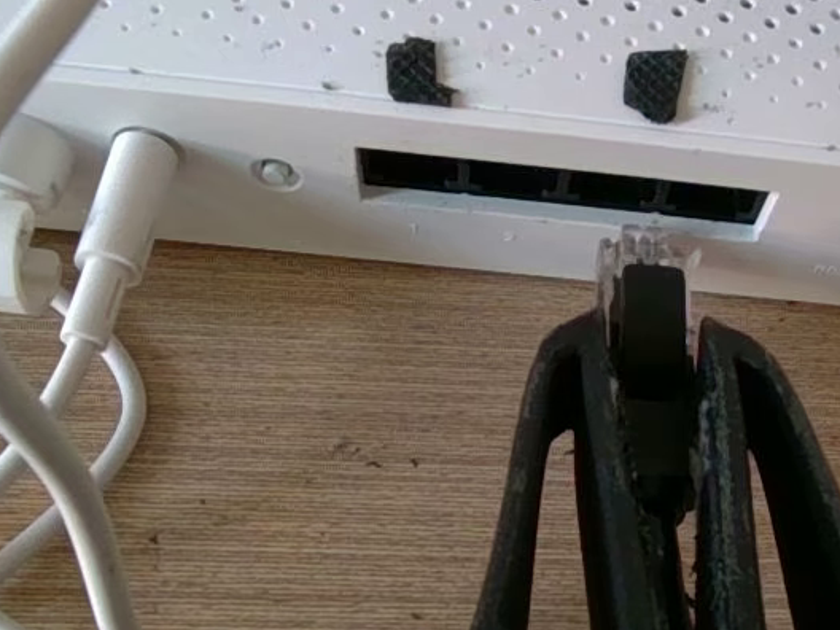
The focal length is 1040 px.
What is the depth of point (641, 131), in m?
0.131
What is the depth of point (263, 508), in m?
0.139
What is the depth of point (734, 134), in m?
0.131
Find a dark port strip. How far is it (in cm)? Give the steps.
Location: (562, 191)
Endpoints: (358, 170), (764, 206)
Size in the image = √((764 - 358)² + (206 - 170)²) = 408 px
Real size ≈ 5.6 cm
Depth = focal length · real size / size in the image = 1040 · 5.6 / 408 = 14.3 cm
